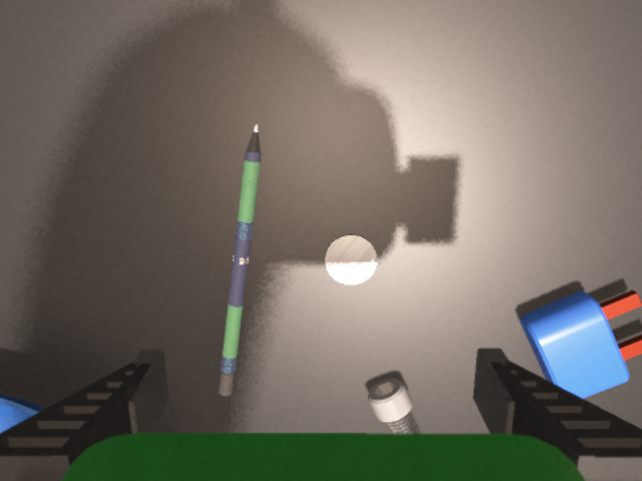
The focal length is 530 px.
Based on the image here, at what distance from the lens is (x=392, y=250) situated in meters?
0.24

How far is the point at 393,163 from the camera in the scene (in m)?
0.23

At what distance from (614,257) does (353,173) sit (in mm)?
122

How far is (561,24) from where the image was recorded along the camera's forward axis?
21.5 cm

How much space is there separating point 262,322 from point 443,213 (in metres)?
0.10

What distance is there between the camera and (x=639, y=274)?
24.3 centimetres

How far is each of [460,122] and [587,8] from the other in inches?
2.51

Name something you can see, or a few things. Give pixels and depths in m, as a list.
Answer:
- pen (240,263): 0.240 m
- charger (583,342): 0.229 m
- bolt (392,405): 0.245 m
- coin (351,259): 0.243 m

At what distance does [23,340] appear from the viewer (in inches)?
10.32

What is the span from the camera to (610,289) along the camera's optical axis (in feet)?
0.81

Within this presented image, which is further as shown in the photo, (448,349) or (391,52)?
(448,349)

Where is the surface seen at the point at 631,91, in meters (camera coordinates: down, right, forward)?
(-0.061, 0.127, 0.222)

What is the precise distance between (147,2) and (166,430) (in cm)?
20.6

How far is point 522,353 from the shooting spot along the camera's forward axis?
0.26 meters

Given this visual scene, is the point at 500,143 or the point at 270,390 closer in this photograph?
the point at 500,143

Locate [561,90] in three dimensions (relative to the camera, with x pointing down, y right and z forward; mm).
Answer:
(-62, 99, 222)

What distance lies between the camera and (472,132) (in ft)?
0.75

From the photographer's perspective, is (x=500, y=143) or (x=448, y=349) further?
(x=448, y=349)
